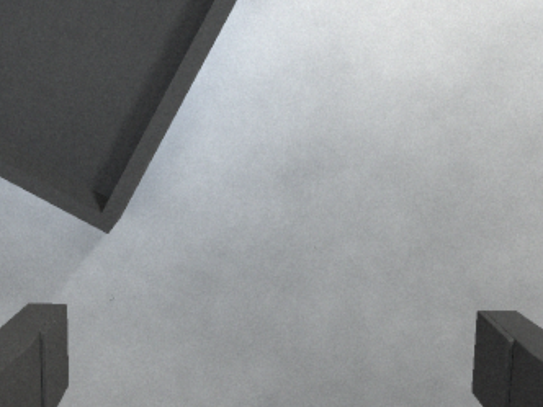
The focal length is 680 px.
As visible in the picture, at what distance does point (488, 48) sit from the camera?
276mm

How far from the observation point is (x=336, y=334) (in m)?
0.294

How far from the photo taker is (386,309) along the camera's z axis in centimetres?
29.4

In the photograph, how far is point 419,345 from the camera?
0.297 meters

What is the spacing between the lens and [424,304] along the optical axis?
0.965ft

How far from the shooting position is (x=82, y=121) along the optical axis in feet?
0.879

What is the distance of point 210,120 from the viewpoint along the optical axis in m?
0.274

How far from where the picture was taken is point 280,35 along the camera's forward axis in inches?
10.61
